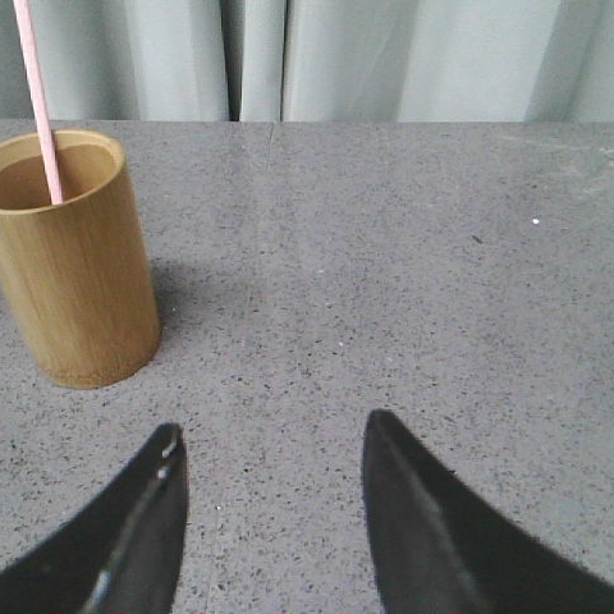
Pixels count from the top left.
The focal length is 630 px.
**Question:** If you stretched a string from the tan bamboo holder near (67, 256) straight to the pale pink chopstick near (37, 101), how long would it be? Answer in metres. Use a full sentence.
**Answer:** Measured point to point, the tan bamboo holder and the pale pink chopstick are 0.094 meters apart.

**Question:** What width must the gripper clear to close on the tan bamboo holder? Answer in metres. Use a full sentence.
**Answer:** To fit around the tan bamboo holder, the fingers should spread 0.077 meters.

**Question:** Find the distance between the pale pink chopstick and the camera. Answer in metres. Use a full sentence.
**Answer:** The range from the camera to the pale pink chopstick is 0.339 meters.

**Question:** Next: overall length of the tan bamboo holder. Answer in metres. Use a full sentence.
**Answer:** Based on the photo, the length of the tan bamboo holder is estimated at 0.147 meters.

